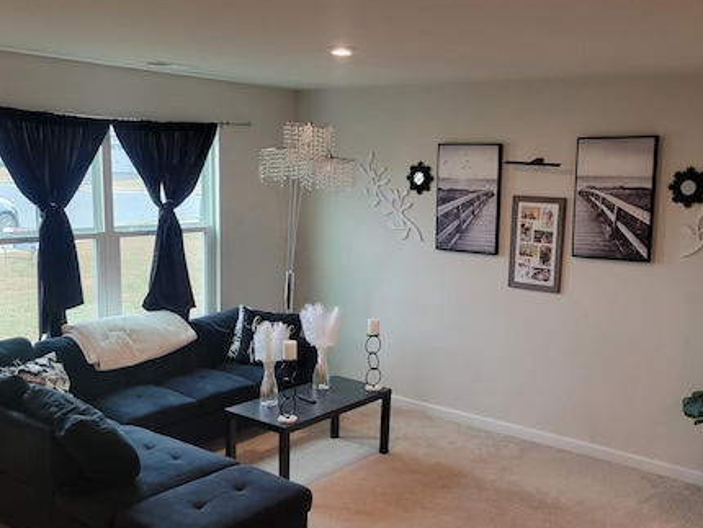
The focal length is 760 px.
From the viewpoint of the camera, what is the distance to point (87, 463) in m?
3.22

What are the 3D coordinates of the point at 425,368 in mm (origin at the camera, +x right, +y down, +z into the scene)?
(560, 787, 5628)

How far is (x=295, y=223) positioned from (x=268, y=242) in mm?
279

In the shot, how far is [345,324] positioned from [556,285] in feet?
6.15

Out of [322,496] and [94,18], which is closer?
[94,18]

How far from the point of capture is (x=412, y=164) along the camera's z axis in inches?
218

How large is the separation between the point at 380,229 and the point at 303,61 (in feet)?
5.85

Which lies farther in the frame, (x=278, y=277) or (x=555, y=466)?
(x=278, y=277)

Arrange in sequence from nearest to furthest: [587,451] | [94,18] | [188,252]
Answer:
[94,18]
[587,451]
[188,252]

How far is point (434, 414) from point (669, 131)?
2.57 meters

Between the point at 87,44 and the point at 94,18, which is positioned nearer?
the point at 94,18

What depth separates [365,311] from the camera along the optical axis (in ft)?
19.6

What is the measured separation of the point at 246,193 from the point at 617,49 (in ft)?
10.7

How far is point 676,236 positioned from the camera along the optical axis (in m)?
4.39

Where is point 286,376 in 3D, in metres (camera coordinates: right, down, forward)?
(-0.43, 0.76, 5.08)

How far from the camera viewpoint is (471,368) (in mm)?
5378

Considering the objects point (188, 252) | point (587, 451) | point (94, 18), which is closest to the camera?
point (94, 18)

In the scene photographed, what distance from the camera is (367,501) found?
413cm

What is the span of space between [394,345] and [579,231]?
1747 mm

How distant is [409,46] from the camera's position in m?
3.62

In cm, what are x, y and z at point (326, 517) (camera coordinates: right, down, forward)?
(-13, 134, 394)

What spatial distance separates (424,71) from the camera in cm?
459

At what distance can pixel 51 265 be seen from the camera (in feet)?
15.3
